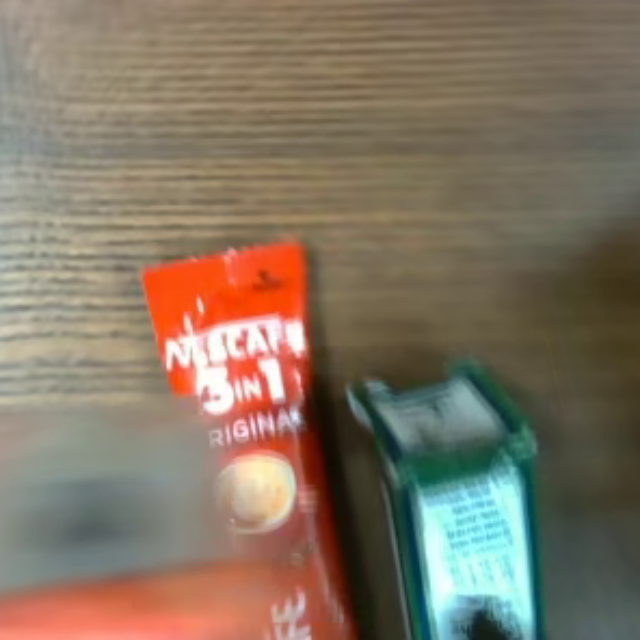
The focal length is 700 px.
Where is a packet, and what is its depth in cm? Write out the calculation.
Pixel: (455, 440)
Endpoints: (400, 584), (534, 553)
Size in pixels = √((534 - 400)² + (584 - 553)²) = 138 px
Real size ≈ 2.7 cm
Distance = focal length × real size / size in pixels = 700 × 2.7 / 138 = 13.7 cm
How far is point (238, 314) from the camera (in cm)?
14.6
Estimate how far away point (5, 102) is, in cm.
14.1
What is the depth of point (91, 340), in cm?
15.2
